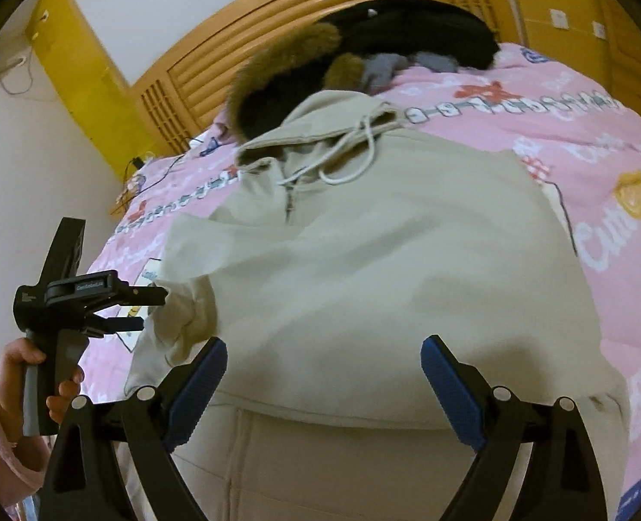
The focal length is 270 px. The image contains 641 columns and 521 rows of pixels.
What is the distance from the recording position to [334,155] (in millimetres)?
359

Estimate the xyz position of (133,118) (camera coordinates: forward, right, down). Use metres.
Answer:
(1.107, -1.098, -0.844)

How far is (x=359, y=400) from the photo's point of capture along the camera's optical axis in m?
0.167

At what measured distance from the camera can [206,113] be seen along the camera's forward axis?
1.037m

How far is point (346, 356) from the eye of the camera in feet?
0.649

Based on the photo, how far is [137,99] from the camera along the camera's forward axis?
3.239 feet

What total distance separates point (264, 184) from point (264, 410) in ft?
1.181

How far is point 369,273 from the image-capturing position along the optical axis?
0.246 metres

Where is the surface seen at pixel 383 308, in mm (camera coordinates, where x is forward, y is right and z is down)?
(220, 54, 40)

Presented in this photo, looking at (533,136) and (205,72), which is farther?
(205,72)

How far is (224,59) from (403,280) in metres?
1.171

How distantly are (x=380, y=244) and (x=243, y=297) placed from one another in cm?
15.9

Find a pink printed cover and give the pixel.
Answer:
(598,162)

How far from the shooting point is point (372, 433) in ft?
0.526

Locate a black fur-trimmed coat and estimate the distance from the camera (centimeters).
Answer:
(361, 45), 49.3 centimeters

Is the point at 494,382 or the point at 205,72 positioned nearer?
the point at 494,382

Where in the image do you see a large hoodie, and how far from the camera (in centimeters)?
(383, 262), 24.8 centimeters

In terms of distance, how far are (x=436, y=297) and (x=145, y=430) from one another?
0.212m

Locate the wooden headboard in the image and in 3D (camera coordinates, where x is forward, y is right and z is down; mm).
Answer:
[215,58], at (834, -452, -873)

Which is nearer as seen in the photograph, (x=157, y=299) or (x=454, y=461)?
(x=454, y=461)

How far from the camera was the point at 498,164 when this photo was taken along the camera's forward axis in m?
0.258
